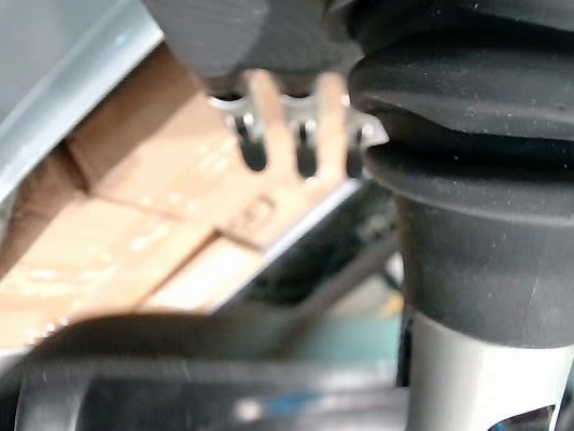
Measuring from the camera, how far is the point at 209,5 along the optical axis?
0.084 meters

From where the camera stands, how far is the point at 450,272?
0.207ft

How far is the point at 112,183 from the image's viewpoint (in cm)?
28.9

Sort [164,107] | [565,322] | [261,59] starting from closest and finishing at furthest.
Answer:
1. [565,322]
2. [261,59]
3. [164,107]

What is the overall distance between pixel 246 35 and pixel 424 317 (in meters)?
0.086

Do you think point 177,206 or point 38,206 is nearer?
point 38,206

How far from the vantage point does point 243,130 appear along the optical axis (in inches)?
6.63

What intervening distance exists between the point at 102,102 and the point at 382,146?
26.5 centimetres

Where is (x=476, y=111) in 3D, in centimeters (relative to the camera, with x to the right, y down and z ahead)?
(3.1, -1.7, 5.2)

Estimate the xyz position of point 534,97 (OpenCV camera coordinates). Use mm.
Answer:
(37, -18, 47)

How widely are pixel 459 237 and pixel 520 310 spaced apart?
0.019 m

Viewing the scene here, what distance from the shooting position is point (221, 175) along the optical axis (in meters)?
0.365

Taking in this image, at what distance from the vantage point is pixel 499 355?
63 millimetres

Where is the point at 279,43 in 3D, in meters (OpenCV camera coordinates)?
(-0.002, -0.047, 0.095)

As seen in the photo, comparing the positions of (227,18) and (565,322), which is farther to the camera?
(227,18)

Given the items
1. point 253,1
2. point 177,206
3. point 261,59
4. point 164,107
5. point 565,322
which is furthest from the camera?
point 177,206

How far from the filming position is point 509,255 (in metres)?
0.056

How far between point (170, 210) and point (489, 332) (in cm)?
34.6

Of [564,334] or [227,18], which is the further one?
[227,18]

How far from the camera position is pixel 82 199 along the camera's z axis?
0.286 meters

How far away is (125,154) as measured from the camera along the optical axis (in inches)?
10.77

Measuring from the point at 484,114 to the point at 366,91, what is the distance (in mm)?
23

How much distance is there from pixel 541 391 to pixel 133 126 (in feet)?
0.932
